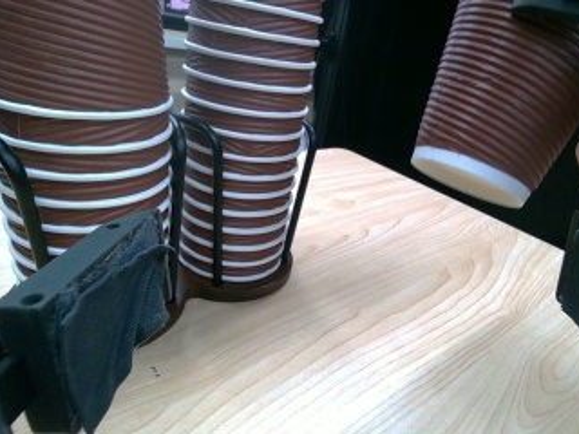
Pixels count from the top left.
Prompt: Say the depth of pixel (456,243). In mm, please.
Response: roughly 447 mm

Prompt: Which has the lower depth value, pixel (339,89) or pixel (326,382)?
Response: pixel (326,382)

Prompt: Compute the depth of pixel (214,239) in camera coordinates. In mm, please.
Response: roughly 283 mm

Prompt: I'm wondering how far pixel (11,24) is from pixel (456,243). In mm, please.
Response: roughly 430 mm

Prompt: is pixel (9,46) closer than 78 mm to the camera
Return a boolean.
Response: false

Prompt: how far away is pixel (11,24) from the camera in this shot
In mm, please.
Response: roughly 167 mm

Prompt: what depth is pixel (344,273) at
In mm, please.
Response: roughly 355 mm

